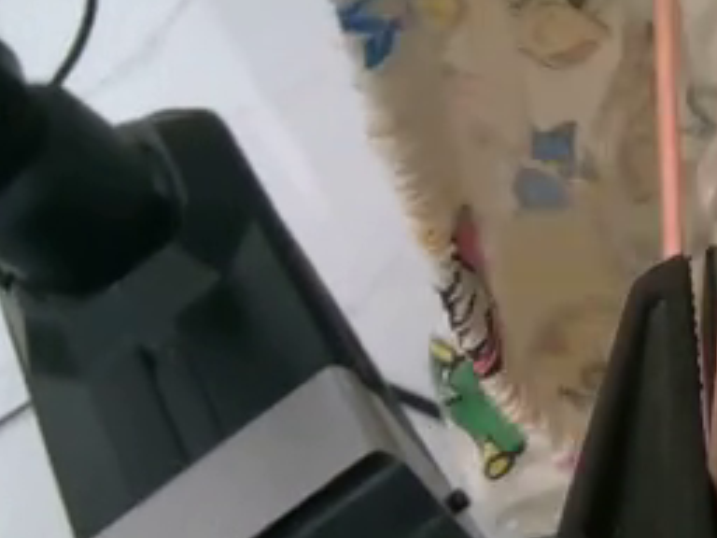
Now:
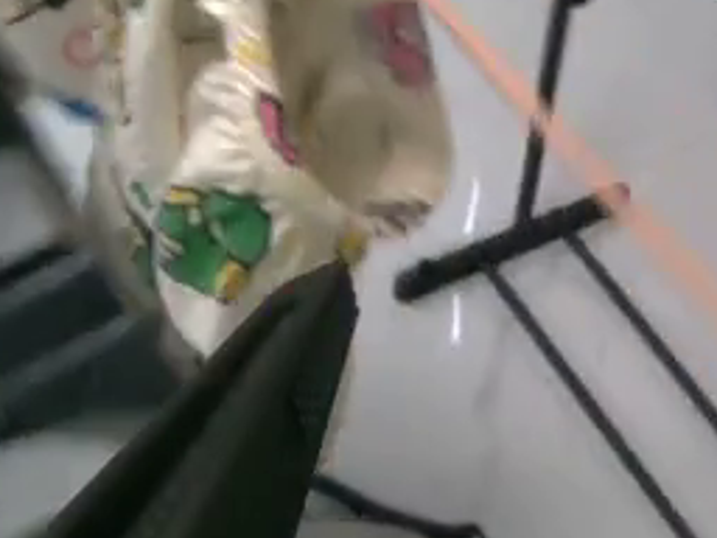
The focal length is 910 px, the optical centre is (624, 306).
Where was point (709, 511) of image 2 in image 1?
out of view
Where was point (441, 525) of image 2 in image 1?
out of view
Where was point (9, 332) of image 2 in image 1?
out of view
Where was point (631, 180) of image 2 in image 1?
out of view
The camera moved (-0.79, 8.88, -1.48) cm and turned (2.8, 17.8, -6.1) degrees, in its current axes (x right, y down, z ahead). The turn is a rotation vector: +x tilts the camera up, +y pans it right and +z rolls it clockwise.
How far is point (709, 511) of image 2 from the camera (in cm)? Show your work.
Match in image 1: out of view, so can't triangulate
Depth by eye ≈ 118.2 cm
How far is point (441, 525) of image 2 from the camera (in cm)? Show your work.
Match in image 1: out of view, so can't triangulate
Depth by eye ≈ 110.0 cm
